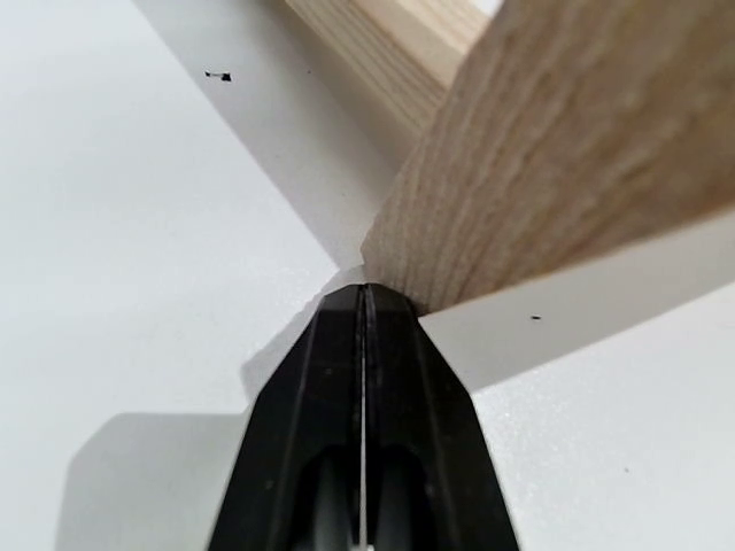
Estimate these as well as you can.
**Question:** Is the surface at (190, 332) less than 5 centimeters out from the lens?
**Answer:** No.

**Question:** What's the extra depth of the surface at (357, 211) beyond the surface at (325, 386)?
**Answer:** About 5.6 centimeters.

**Question:** Is the surface at (192, 324) less than 4.5 centimeters out from the lens?
**Answer:** No.

**Question:** What is the depth value of the surface at (681, 200)?
**Answer:** About 4.0 centimeters.

**Question:** Tell me the distance from the viewpoint to the surface at (409, 292).
**Answer:** About 8.5 centimeters.

**Question:** depth of the surface at (557, 400)
**Answer:** About 9.7 centimeters.

